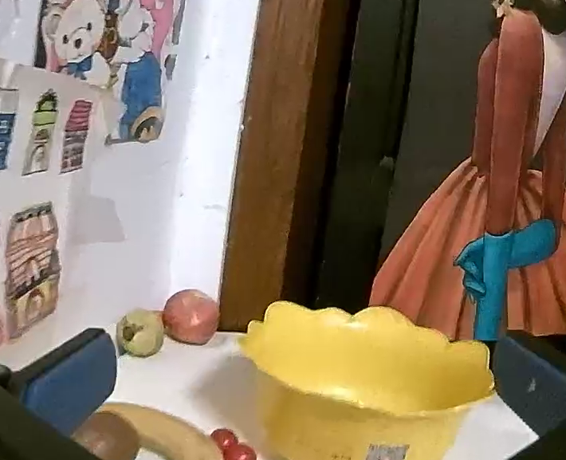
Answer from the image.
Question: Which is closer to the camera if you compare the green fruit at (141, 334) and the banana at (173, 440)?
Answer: the banana

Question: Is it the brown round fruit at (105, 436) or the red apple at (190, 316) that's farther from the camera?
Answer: the red apple

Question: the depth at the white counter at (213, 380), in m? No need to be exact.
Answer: 0.61 m

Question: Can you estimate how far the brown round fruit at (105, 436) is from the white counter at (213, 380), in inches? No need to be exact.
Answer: 9 in

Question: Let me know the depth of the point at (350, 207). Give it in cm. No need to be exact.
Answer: 95 cm

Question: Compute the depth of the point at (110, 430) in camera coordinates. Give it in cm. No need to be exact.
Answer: 40 cm

